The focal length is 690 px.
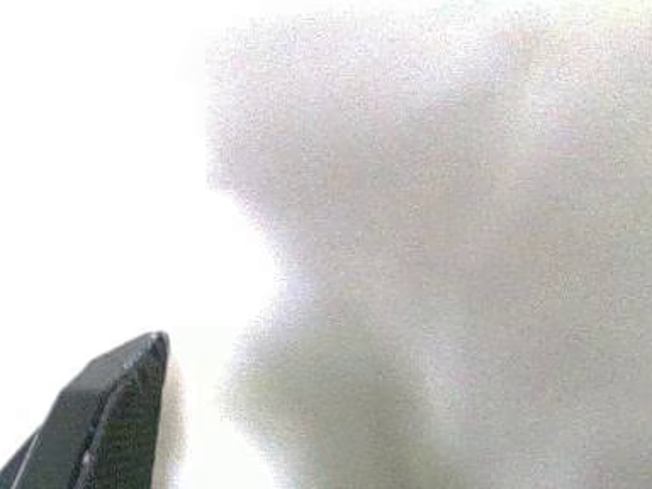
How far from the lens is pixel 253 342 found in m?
0.10

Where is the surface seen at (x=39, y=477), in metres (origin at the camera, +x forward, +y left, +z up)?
(0.075, 0.032, -0.026)

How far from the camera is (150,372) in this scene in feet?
0.33

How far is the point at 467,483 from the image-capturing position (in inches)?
3.64

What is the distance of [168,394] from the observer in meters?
0.10

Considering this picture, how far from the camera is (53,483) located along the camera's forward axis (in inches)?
2.91

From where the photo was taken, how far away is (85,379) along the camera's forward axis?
0.298ft

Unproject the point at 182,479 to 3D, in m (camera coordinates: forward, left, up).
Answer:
(0.099, 0.021, -0.034)

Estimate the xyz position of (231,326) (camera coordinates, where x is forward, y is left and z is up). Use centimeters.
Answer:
(10.7, 1.5, -1.3)

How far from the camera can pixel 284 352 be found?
104 mm

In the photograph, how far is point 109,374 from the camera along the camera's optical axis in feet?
0.30

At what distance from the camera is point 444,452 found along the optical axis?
9.4cm
